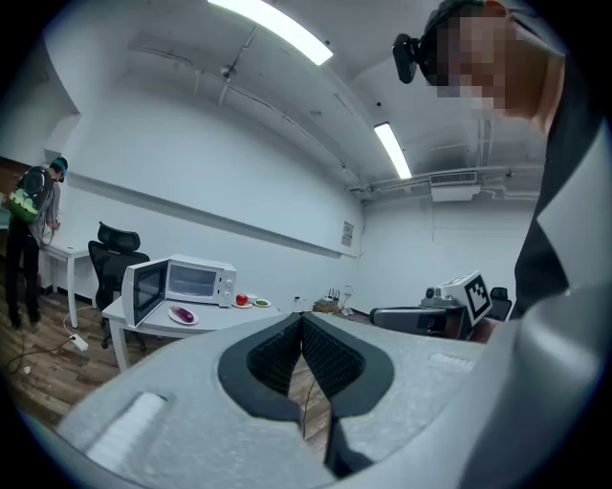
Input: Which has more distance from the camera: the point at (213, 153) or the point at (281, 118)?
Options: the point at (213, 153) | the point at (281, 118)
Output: the point at (281, 118)
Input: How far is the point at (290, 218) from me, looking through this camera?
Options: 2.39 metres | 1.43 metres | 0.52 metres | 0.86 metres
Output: 2.39 metres
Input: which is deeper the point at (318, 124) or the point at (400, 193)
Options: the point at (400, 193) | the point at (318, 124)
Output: the point at (400, 193)
